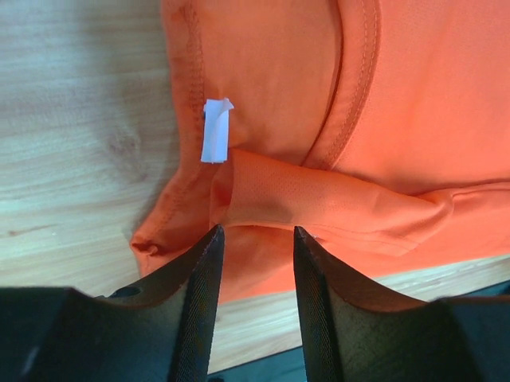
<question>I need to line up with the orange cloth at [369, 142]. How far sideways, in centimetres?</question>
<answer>From here, 5.9 cm right.</answer>
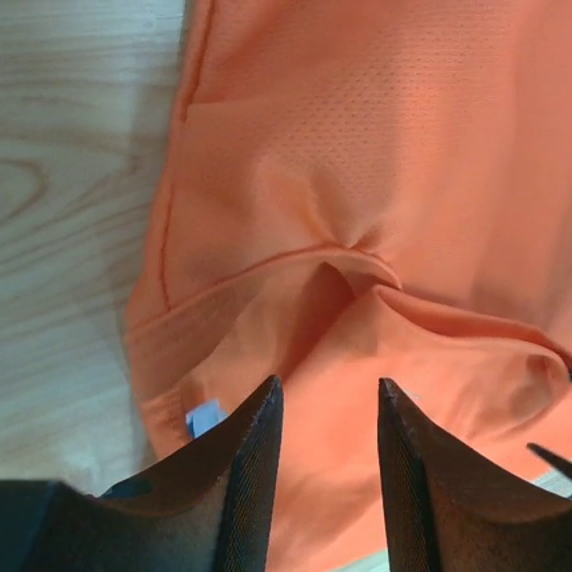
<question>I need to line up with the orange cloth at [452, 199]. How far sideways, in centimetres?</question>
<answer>From here, 3.7 cm right.</answer>
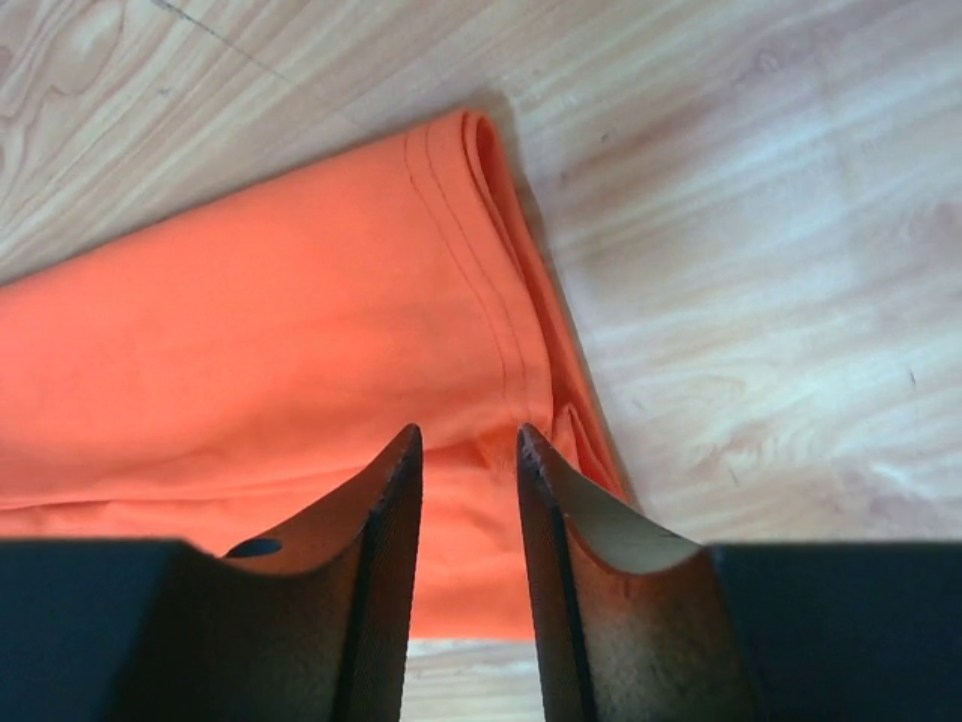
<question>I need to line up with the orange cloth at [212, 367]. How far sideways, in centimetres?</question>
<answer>From here, 10.2 cm left.</answer>
